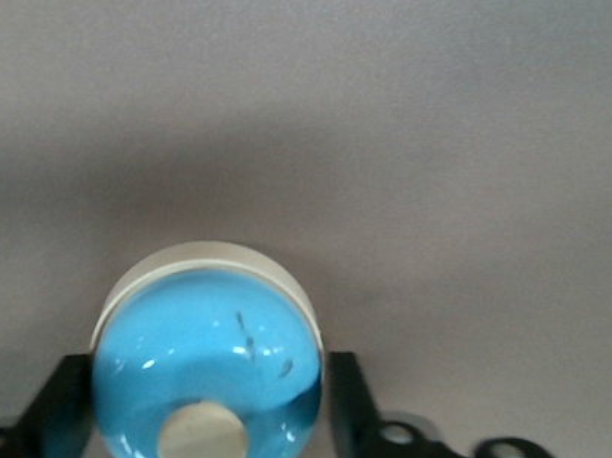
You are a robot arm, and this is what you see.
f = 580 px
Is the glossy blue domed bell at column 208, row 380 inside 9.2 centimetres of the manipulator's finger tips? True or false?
True.
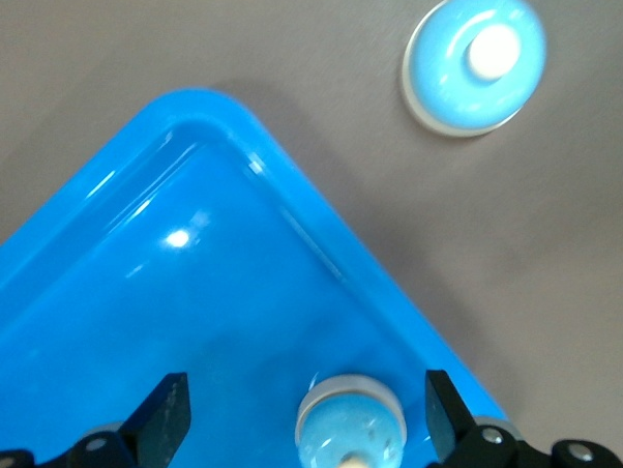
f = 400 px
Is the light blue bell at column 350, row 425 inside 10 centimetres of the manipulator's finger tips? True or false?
True.
